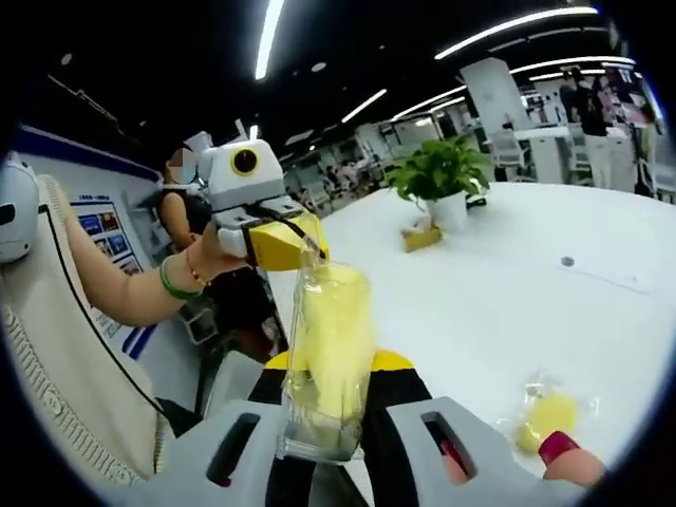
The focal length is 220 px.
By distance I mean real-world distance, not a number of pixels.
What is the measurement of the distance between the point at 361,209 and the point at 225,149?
1400mm

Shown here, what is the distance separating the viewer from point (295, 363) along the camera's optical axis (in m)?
0.08

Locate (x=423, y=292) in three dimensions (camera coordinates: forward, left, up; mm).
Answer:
(505, -200, -101)

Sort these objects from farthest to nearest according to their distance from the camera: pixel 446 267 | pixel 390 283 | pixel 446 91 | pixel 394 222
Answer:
1. pixel 446 91
2. pixel 394 222
3. pixel 390 283
4. pixel 446 267

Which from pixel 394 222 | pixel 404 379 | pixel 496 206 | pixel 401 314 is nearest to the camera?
pixel 404 379

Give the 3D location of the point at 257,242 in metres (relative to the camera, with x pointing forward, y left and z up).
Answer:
(0.130, 0.050, 0.005)

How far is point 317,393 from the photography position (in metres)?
0.07

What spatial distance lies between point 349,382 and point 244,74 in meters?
3.44

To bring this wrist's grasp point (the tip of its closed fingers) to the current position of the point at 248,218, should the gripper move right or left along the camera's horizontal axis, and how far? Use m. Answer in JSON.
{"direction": "left", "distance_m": 0.081}

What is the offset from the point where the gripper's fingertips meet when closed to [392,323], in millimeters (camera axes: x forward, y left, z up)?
(331, -103, -105)

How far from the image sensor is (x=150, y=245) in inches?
67.41

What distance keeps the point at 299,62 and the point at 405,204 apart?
2986 millimetres

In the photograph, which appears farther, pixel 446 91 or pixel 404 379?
pixel 446 91

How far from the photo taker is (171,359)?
1293 millimetres

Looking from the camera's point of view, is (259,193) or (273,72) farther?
(273,72)

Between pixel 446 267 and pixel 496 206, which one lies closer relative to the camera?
pixel 446 267

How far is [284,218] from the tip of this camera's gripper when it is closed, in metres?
0.11

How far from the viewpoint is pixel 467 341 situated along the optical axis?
32.2 centimetres

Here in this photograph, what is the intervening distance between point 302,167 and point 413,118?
3075 mm

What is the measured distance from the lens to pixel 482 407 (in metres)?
0.20

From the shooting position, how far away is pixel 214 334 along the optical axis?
161.1cm

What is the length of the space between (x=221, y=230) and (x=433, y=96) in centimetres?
594.4

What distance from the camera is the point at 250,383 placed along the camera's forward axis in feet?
1.00

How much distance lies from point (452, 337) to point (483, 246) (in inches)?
12.85

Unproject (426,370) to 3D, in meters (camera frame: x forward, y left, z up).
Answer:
(0.316, -0.145, -0.202)

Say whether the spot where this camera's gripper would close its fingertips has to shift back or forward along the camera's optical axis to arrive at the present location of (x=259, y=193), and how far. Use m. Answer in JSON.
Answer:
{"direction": "forward", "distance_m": 0.072}

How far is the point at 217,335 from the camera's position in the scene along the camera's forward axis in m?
1.63
